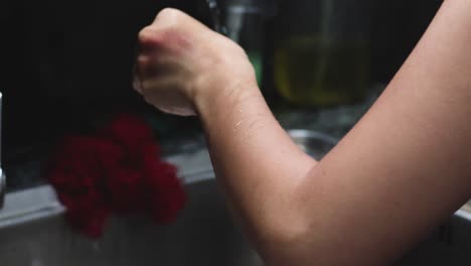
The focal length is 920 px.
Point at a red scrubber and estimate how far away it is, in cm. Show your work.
Location: (114, 176)
Edges: (45, 172), (178, 179)
Size in the image = sqrt((178 - 45)^2 + (179 - 172)^2) = 133 px
Real size: about 13.0 cm
Depth = focal length * real size / size in the image = 920 * 13.0 / 133 = 89.9 cm
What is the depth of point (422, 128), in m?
0.599
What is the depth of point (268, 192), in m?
0.642
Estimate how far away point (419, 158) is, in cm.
59.9
